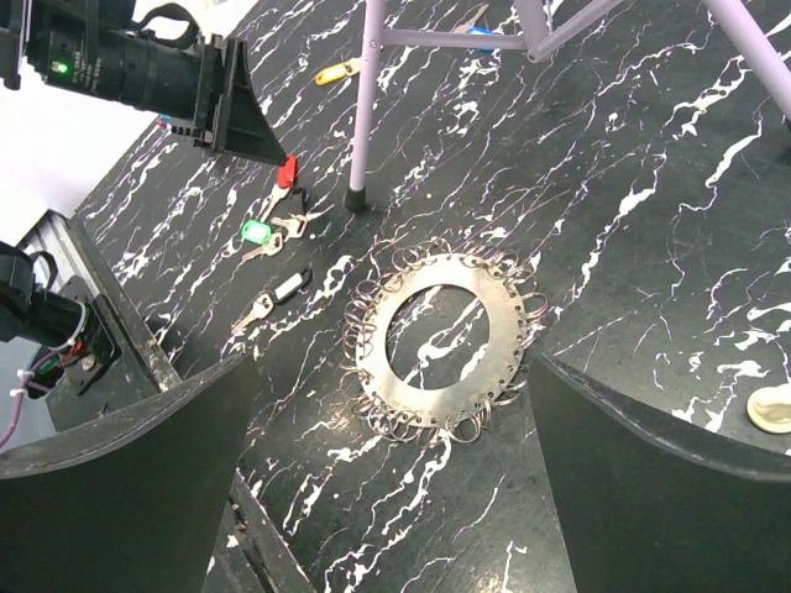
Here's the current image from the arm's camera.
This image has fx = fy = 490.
distance from fingertips to the green-tagged key at (x=256, y=231) in metres? Answer in JSON.

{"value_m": 0.414}

How far ahead, along the approach direction, is the silver key at (x=265, y=305) from the gripper fingers in metres? Answer in JSON.

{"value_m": 0.222}

What forward distance along the approach axis separates the fingertips from the red-tagged key at (x=289, y=172) in metres? Answer in JSON.

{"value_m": 0.379}

